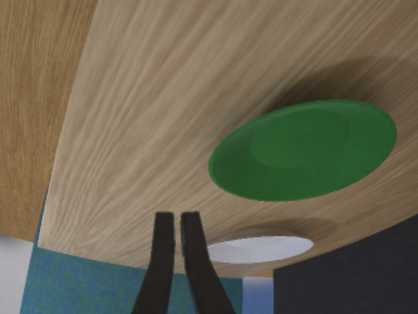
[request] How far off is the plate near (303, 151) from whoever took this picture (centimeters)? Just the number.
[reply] 25.9
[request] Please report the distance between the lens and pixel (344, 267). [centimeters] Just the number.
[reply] 72.9
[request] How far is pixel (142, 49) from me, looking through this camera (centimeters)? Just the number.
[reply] 16.7
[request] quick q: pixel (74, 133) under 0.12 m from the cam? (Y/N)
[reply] N
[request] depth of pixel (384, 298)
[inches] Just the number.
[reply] 23.6
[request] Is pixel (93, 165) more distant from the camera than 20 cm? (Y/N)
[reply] Y
